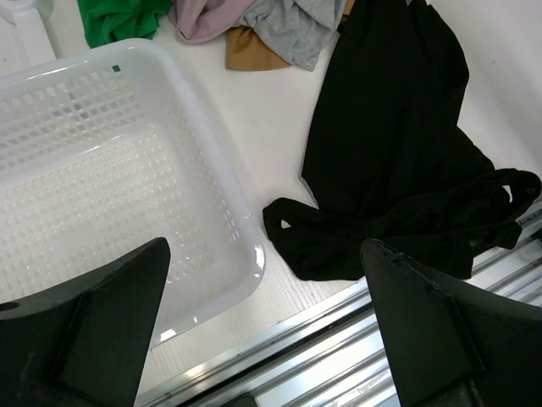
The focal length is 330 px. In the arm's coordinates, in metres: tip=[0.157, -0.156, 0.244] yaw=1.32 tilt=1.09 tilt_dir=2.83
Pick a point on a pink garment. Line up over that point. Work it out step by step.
Pink garment: pixel (200, 20)
Spot straight below the gripper: (251, 263)
Gap right in the image ≈ -0.066 m
Gap up in the image ≈ 0.299 m
Image right, in the arm's axes = (cos(yaw), sin(yaw)) = (cos(1.32), sin(1.32)) = (0.248, 0.969)
Image up, in the arm's axes = (-sin(yaw), cos(yaw)) = (-0.969, 0.248)
Move = gap right × image right + gap up × image up = -0.066 × (0.248, 0.969) + 0.299 × (-0.969, 0.248) = (-0.306, 0.010) m
Target = tip + move = (0.157, -0.156) + (-0.306, 0.010) = (-0.149, -0.146) m
Length of the move = √((-0.306)² + 0.010²) = 0.306 m
Lined up before the move (within 0.02 m)? 0.306 ≥ 0.02, so no
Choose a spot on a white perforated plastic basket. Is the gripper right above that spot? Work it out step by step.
White perforated plastic basket: pixel (113, 164)
Spot straight below the gripper: (251, 263)
Gap right in the image ≈ -0.159 m
Gap up in the image ≈ 0.117 m
Image right, in the arm's axes = (cos(yaw), sin(yaw)) = (cos(1.32), sin(1.32)) = (0.248, 0.969)
Image up, in the arm's axes = (-sin(yaw), cos(yaw)) = (-0.969, 0.248)
Move = gap right × image right + gap up × image up = -0.159 × (0.248, 0.969) + 0.117 × (-0.969, 0.248) = (-0.153, -0.125) m
Target = tip + move = (0.157, -0.156) + (-0.153, -0.125) = (0.004, -0.281) m
Length of the move = √((-0.153)² + (-0.125)²) = 0.198 m
Lined up (within 0.02 m)? 0.198 ≥ 0.02, so no
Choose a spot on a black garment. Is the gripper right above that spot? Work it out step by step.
Black garment: pixel (394, 174)
Spot straight below the gripper: (251, 263)
Gap right in the image ≈ 0.174 m
Gap up in the image ≈ 0.113 m
Image right, in the arm's axes = (cos(yaw), sin(yaw)) = (cos(1.32), sin(1.32)) = (0.248, 0.969)
Image up, in the arm's axes = (-sin(yaw), cos(yaw)) = (-0.969, 0.248)
Move = gap right × image right + gap up × image up = 0.174 × (0.248, 0.969) + 0.113 × (-0.969, 0.248) = (-0.066, 0.197) m
Target = tip + move = (0.157, -0.156) + (-0.066, 0.197) = (0.091, 0.041) m
Length of the move = √((-0.066)² + 0.197²) = 0.208 m
Lined up (within 0.02 m)? 0.208 ≥ 0.02, so no
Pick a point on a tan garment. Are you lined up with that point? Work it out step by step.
Tan garment: pixel (247, 54)
Spot straight below the gripper: (251, 263)
Gap right in the image ≈ -0.006 m
Gap up in the image ≈ 0.271 m
Image right, in the arm's axes = (cos(yaw), sin(yaw)) = (cos(1.32), sin(1.32)) = (0.248, 0.969)
Image up, in the arm's axes = (-sin(yaw), cos(yaw)) = (-0.969, 0.248)
Move = gap right × image right + gap up × image up = -0.006 × (0.248, 0.969) + 0.271 × (-0.969, 0.248) = (-0.264, 0.061) m
Target = tip + move = (0.157, -0.156) + (-0.264, 0.061) = (-0.107, -0.095) m
Length of the move = √((-0.264)² + 0.061²) = 0.271 m
Lined up (within 0.02 m)? 0.271 ≥ 0.02, so no
